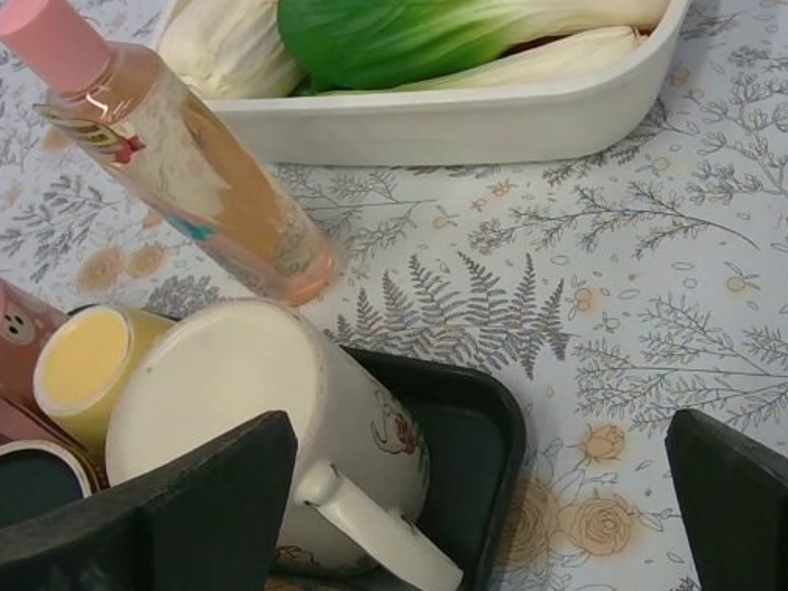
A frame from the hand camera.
[request] Does the left side of the frame lie nearer to the yellow cup than the right side does?
1. no
2. yes
[reply] 2
[request] If the camera pans left, does the yellow cup leave the frame earlier or later than whatever is at the centre right now?
1. later
2. earlier
[reply] 1
